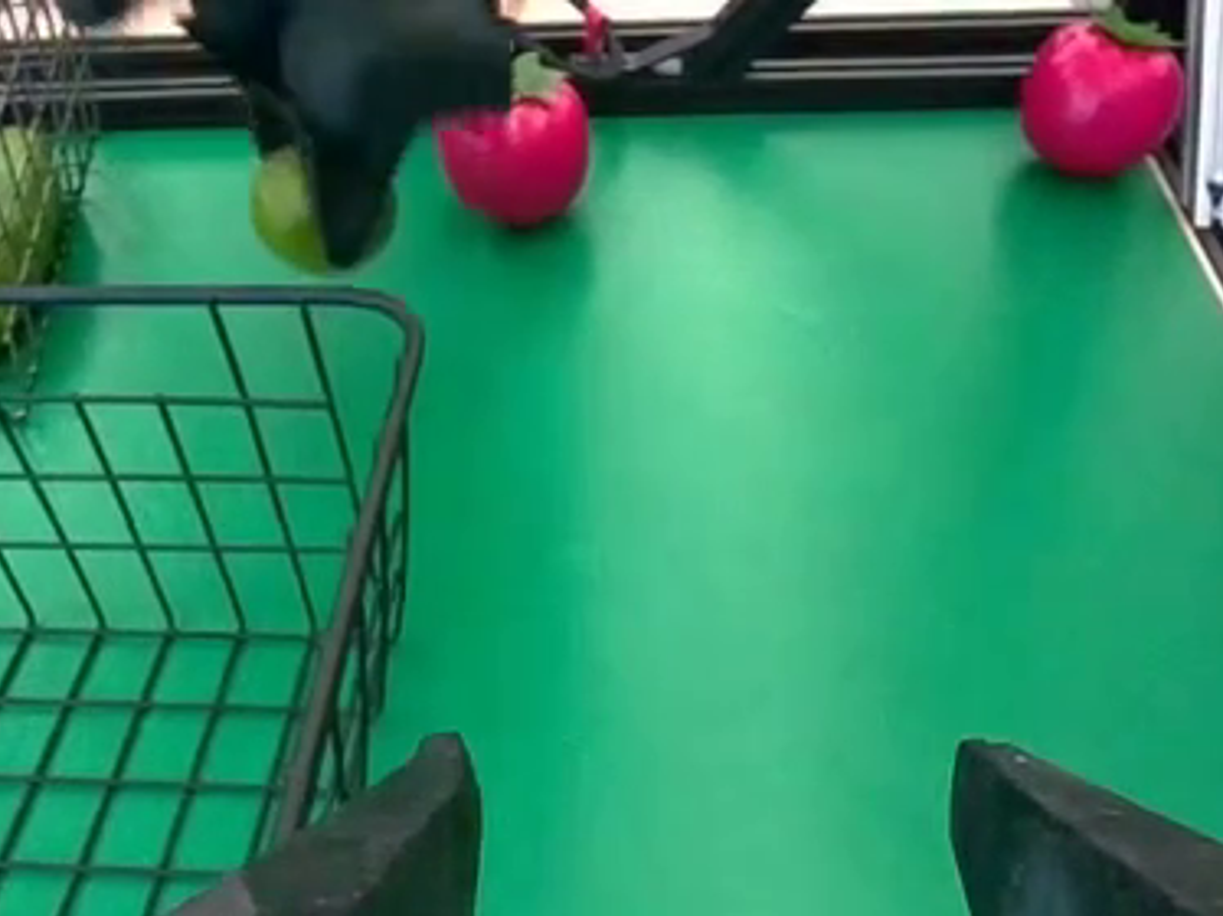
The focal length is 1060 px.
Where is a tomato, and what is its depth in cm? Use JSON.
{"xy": [1106, 76], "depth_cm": 47.3}
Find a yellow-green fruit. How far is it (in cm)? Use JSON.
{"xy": [282, 214], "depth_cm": 41.1}
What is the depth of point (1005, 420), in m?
0.407
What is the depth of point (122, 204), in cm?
52.6
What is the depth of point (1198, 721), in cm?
32.3
